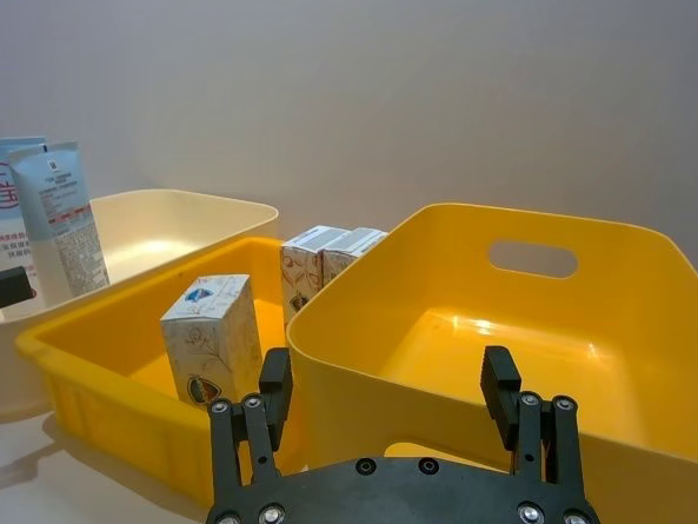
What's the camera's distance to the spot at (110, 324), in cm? It's roughly 34.6 cm from the lens.
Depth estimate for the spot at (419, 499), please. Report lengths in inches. That's 4.4 in.
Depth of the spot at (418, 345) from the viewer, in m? I'd say 0.421 m.
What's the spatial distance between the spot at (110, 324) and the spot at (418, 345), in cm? ~25.5 cm
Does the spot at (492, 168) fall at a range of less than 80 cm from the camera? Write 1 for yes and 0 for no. 1
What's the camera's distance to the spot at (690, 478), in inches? The depth is 5.6 in.
